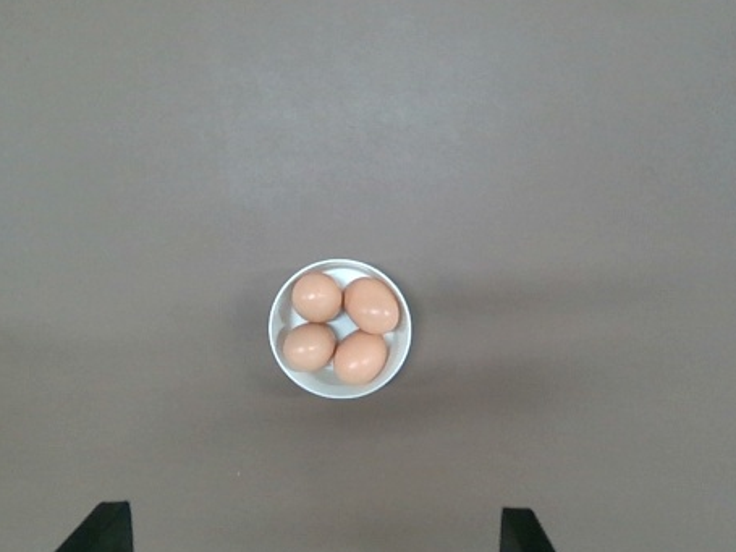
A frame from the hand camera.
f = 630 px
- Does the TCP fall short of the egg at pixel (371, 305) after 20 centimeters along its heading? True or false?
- true
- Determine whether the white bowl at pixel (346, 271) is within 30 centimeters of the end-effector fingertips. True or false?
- false
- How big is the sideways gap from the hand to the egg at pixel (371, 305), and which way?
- right 2.1 centimeters
